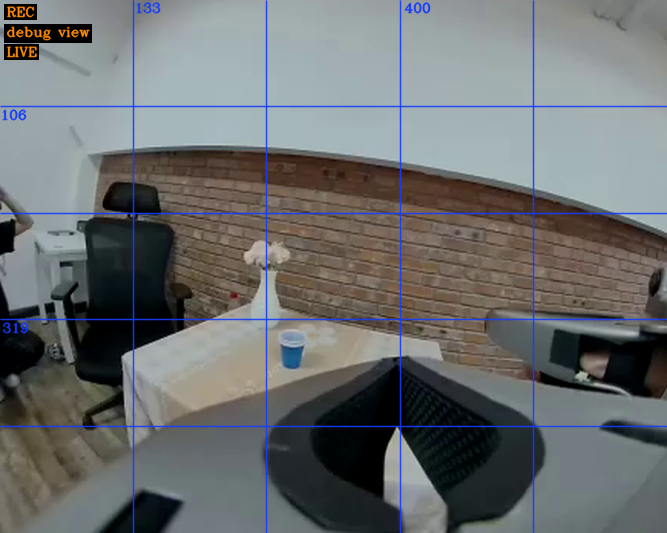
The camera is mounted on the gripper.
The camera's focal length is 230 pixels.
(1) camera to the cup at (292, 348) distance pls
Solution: 592 millimeters
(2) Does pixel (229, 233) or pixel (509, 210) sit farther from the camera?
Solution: pixel (229, 233)
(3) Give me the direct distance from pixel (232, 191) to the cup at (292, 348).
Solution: 966 millimeters
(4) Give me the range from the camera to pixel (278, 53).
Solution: 901 millimeters
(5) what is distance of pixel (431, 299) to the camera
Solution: 971 millimeters
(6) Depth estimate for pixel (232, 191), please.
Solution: 1205 millimeters
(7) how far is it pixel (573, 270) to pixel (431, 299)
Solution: 751 millimeters
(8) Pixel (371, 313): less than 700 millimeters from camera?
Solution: no
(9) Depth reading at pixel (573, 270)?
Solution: 746 millimeters
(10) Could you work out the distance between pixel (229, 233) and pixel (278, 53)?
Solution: 958 millimeters
